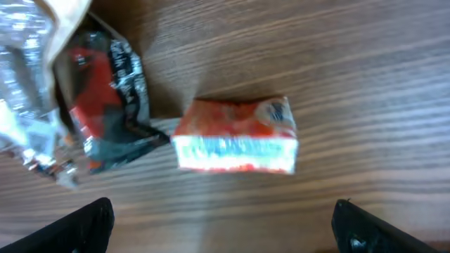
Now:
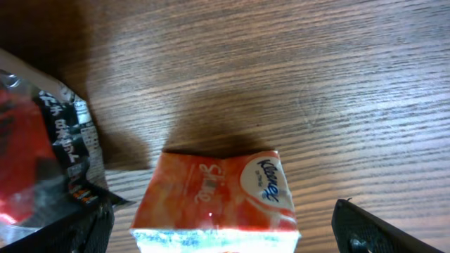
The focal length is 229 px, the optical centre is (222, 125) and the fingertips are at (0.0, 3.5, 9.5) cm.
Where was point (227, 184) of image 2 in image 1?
[243, 114]
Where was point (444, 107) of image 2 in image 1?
[432, 52]
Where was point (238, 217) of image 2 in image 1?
[249, 130]
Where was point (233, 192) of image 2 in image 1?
[248, 118]
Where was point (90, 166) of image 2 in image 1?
[140, 110]
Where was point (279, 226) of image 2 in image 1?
[281, 134]
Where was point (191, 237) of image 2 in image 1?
[213, 141]
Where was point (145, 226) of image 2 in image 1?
[182, 134]
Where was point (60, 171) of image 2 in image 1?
[121, 106]
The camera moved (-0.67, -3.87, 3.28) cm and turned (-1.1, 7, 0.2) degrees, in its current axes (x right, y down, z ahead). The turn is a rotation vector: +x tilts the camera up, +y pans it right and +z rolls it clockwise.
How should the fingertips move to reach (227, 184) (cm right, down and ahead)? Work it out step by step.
Match in image 1: (243, 114)
Lens distortion: small
Corrected for the turn = (243, 114) rotated by (1.1, -7, -0.2) degrees = (215, 110)
Parallax in y = 110 - 184 = -74 px
Pixels from centre = 110 - 125 = -15 px
Depth = (focal length * move down - pixels from centre * move ahead) / parallax = (229 * (-3.87) - (-15) * 3.28) / (-74) = (-886.23 - (-49.2)) / (-74) = -837.03 / (-74) = 11.3 cm
Right of the camera = (x - centre x) * depth / focal length = (227 - 222) * 11.3 / 229 = 0.2 cm
Down from the camera = (y - centre y) * depth / focal length = (184 - 125) * 11.3 / 229 = 2.9 cm
Offset = (right, down, depth) - fingertips = (0.2, 2.9, 11.3) - (0.0, 3.5, 9.5) = (0.2, -0.6, 1.8) cm
Between the fingers? no
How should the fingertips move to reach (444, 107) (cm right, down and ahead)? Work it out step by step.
Match in image 1: (432, 52)
Lens distortion: small
Corrected for the turn = (432, 52) rotated by (1.1, -7, -0.2) degrees = (386, 54)
Parallax in x = 386 - 444 = -58 px
Pixels from centre = 386 - 222 = 164 px
Depth = (focal length * move right - pixels from centre * move ahead) / parallax = (229 * (-0.67) - 164 * 3.28) / (-58) = (-153.43 - 537.92) / (-58) = -691.35 / (-58) = 11.9 cm
Right of the camera ~ 11.7 cm
Down from the camera ~ -0.9 cm
Offset = (right, down, depth) - fingertips = (11.7, -0.9, 11.9) - (0.0, 3.5, 9.5) = (11.7, -4.4, 2.4) cm
Between the fingers? no
